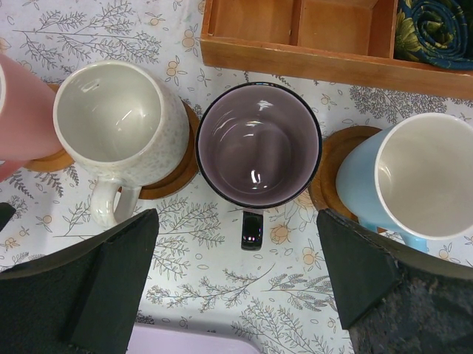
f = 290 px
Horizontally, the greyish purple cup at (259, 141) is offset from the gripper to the right.
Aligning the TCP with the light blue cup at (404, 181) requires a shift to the right.
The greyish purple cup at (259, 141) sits 28.3 cm from the camera.
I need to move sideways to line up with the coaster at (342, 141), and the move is 10.3 cm to the right.
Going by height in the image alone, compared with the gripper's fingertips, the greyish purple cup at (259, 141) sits higher.
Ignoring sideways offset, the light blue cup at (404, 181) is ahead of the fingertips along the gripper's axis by 8.7 cm.
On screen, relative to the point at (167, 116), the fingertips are lower.
